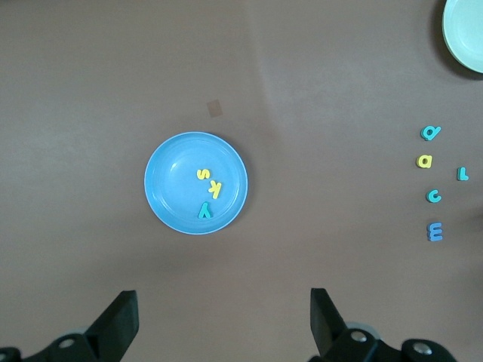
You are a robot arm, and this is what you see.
How far away is the blue plate located at (176,194) from the hand's fingertips?
[A] 17.1 in
[B] 10.2 in
Answer: A
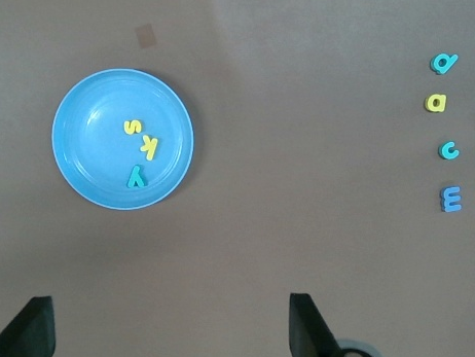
How far away is the blue plate located at (98,142) from the hand's fingertips?
[A] 8.5 in
[B] 17.2 in
Answer: B
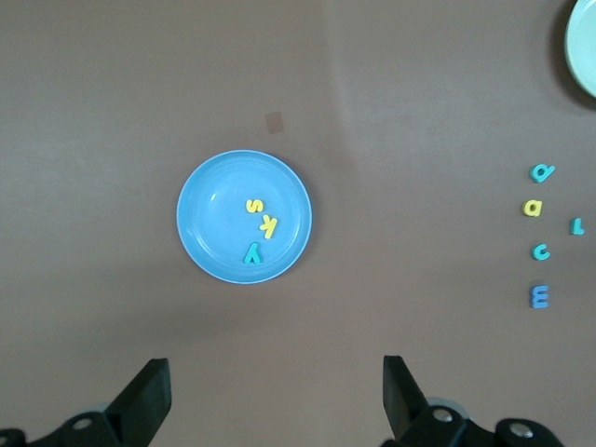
How far away is the blue plate located at (220,232) from the hand's fingertips?
[A] 34.6 in
[B] 16.0 in
[C] 3.4 in
[D] 7.4 in
Answer: B
